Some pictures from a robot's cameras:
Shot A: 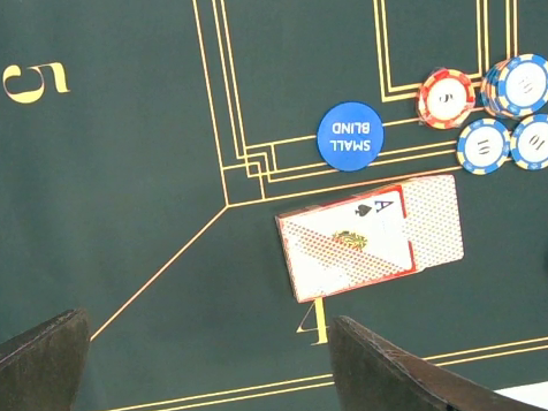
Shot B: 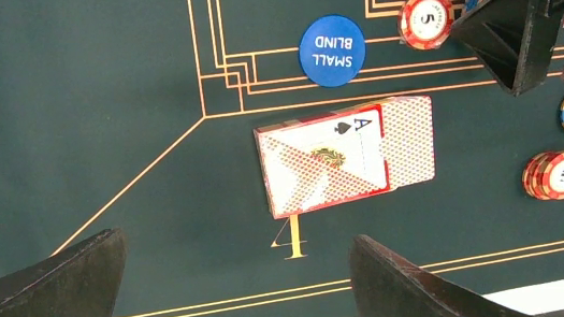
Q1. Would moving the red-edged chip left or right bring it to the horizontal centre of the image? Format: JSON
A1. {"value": "left"}

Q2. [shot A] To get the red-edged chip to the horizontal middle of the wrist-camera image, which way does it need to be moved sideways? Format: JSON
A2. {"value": "left"}

